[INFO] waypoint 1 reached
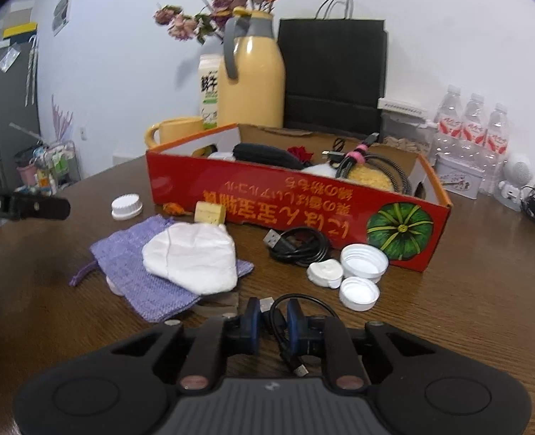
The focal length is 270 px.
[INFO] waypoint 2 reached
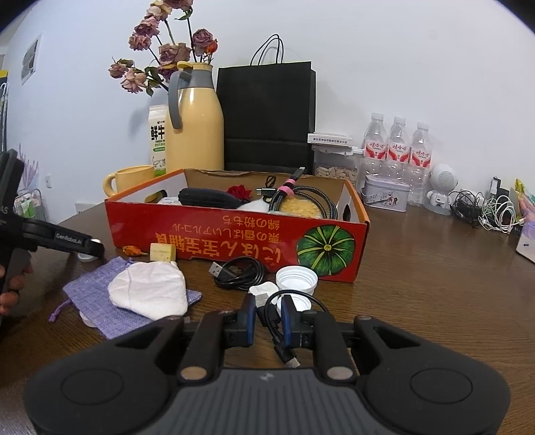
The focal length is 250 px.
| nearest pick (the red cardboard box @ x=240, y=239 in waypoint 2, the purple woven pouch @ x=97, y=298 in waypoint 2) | The purple woven pouch |
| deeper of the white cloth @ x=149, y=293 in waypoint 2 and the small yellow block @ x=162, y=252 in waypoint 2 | The small yellow block |
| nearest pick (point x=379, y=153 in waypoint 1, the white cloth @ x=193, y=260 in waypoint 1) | The white cloth @ x=193, y=260 in waypoint 1 |
